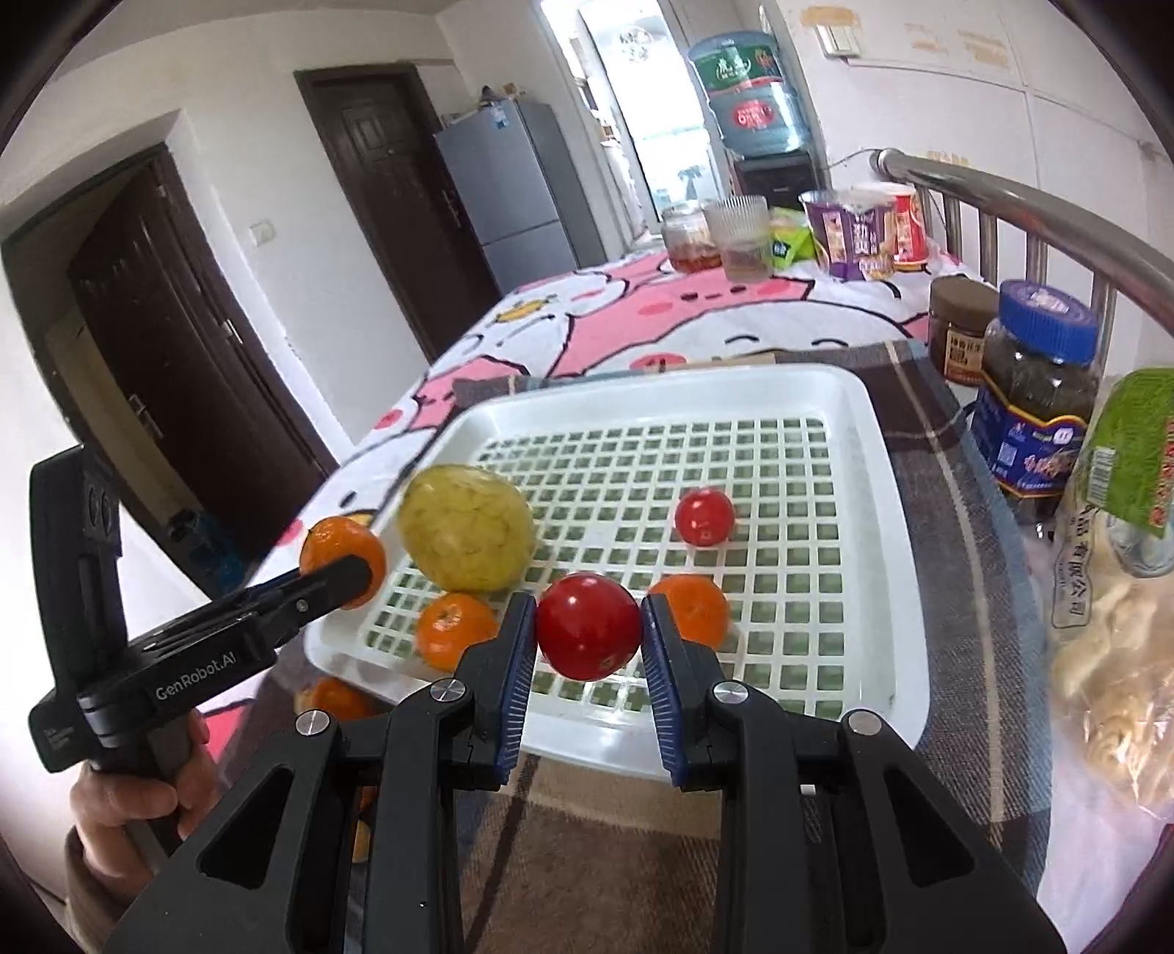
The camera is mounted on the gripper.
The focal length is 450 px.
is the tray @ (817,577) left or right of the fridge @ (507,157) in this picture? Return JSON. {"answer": "right"}
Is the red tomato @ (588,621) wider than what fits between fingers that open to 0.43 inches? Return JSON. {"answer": true}
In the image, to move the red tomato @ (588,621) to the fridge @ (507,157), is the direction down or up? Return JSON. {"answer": "up"}
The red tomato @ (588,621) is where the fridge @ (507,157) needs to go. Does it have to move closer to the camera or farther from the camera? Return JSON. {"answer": "closer"}
